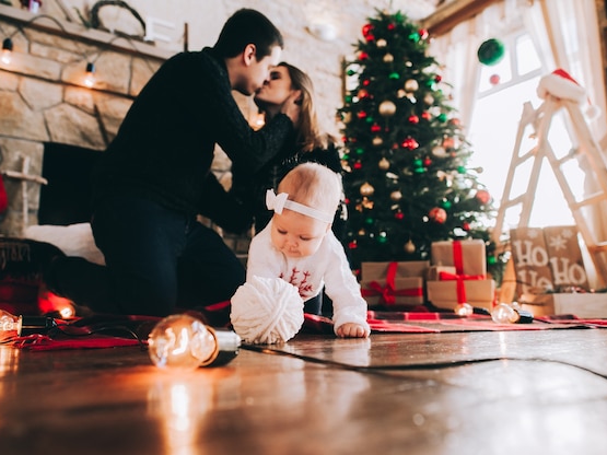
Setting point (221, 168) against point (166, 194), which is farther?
point (221, 168)

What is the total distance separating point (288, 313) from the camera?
874 mm

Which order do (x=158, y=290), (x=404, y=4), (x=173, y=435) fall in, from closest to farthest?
1. (x=173, y=435)
2. (x=158, y=290)
3. (x=404, y=4)

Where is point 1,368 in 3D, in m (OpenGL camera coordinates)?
(-0.39, -0.18, -0.58)

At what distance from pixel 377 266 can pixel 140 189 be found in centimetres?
152

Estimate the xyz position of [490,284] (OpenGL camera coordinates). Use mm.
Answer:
(974, -299, -2341)

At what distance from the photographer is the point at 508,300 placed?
8.53ft

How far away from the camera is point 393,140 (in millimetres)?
2854

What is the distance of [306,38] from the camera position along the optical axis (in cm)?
409

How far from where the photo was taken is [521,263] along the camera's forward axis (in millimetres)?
2484

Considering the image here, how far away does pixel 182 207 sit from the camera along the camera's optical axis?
1.44m

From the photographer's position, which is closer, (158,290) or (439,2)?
(158,290)

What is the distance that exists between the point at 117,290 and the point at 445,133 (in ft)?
7.63

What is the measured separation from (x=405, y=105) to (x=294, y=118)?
1505 millimetres

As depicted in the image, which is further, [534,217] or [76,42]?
[534,217]

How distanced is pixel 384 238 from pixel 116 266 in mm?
1770

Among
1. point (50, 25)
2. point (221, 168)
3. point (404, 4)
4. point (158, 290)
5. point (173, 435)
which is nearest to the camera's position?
point (173, 435)

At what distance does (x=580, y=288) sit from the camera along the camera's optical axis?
237cm

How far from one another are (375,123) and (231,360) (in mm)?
2524

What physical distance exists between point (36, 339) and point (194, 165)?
0.78 metres

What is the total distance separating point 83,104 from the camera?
291 centimetres

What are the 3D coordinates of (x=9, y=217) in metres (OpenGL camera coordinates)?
(-1.73, 0.06, -2.62)

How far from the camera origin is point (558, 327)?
1.21 metres
